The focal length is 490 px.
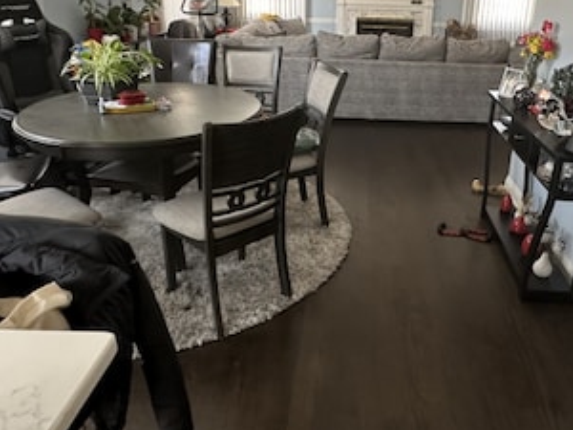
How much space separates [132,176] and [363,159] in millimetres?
1943

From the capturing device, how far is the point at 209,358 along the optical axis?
2044mm

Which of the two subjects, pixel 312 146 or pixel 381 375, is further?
pixel 312 146

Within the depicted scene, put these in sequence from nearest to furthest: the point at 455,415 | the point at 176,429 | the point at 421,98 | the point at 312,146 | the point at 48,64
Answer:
1. the point at 176,429
2. the point at 455,415
3. the point at 312,146
4. the point at 48,64
5. the point at 421,98

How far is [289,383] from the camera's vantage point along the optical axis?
1.91 meters

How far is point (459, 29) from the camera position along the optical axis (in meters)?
6.65

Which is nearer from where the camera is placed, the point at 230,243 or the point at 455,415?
the point at 455,415

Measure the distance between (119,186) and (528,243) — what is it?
2.09 meters

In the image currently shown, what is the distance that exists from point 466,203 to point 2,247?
2743 millimetres

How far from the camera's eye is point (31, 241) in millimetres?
1036

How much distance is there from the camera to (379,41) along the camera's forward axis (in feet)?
14.4

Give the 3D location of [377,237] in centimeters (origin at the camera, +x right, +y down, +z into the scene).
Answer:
(54, 12, 279)

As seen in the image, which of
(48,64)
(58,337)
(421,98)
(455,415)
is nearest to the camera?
(58,337)

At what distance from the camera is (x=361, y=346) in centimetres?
204

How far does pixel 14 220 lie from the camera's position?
3.64ft

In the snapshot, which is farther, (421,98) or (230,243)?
(421,98)

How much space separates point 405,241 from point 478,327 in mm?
746

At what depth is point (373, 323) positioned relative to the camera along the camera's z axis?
7.09 ft

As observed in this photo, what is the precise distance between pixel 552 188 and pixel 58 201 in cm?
201

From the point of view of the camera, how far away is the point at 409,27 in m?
7.31

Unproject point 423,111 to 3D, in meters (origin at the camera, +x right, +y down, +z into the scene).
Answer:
(1.37, -1.03, 4.57)

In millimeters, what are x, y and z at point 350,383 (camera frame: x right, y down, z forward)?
(259, 604, 1885)

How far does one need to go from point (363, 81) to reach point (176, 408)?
3858mm
